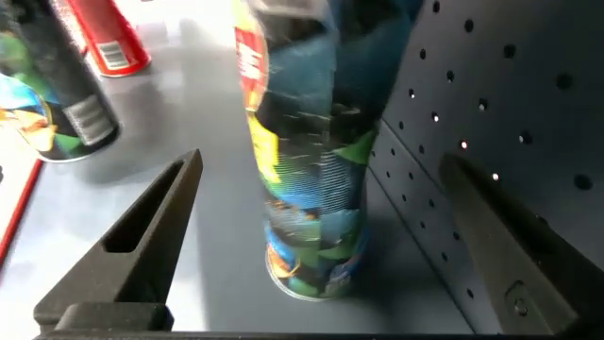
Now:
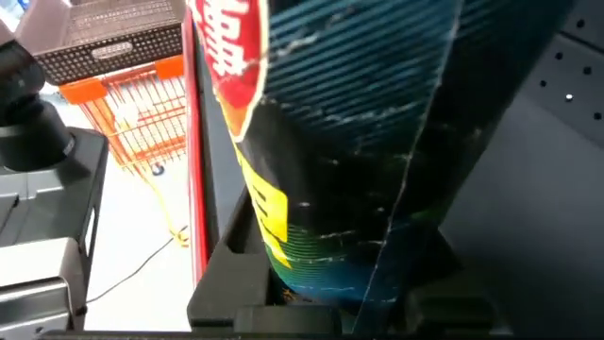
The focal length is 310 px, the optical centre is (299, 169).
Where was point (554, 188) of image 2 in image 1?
hidden
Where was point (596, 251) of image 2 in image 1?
[358, 319]
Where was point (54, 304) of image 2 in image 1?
out of view
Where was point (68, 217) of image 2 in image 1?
out of view
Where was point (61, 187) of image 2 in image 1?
out of view
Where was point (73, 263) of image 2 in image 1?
out of view
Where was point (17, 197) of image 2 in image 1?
out of view
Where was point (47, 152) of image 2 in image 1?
out of view
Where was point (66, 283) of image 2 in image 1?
out of view
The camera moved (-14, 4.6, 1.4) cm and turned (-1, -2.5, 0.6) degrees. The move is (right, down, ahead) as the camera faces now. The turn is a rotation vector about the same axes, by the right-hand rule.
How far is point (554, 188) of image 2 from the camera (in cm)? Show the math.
In image 1: hidden, so can't triangulate
Depth ≈ 22.8 cm
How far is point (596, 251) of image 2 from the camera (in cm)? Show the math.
In image 1: (358, 319)
Lens distortion: small
With the camera's turn undone = (358, 319) rotated by (1, 2.5, -0.6) degrees = (373, 313)
Shift in x = 373 − 596 = -223 px
Pixels from centre = 373 − 299 = 74 px
Depth = (focal length × move right − pixels from centre × move ahead) / shift = (310 × (-14) − 74 × 1.4) / (-223) = (-4340 − 103.6) / (-223) = -4443.6 / (-223) = 19.9 cm
